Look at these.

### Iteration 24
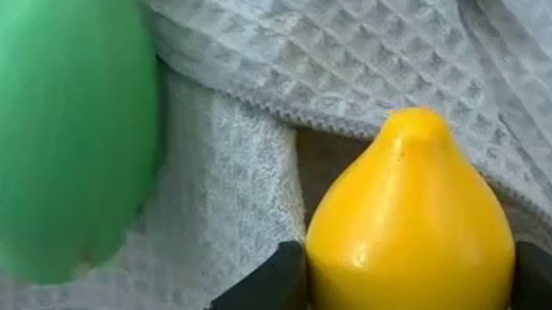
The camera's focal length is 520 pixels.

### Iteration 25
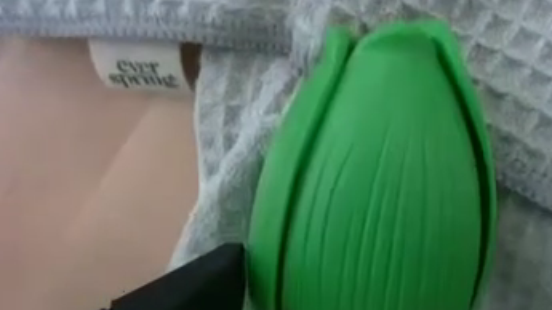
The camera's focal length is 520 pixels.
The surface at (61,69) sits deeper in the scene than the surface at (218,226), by 3.1 centimeters.
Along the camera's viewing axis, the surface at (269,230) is 10.2 centimeters out.
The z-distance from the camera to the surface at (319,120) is 9.9 centimeters.
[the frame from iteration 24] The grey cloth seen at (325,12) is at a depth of 13.5 centimeters.
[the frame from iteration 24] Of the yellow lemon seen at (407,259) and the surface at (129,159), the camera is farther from the surface at (129,159).
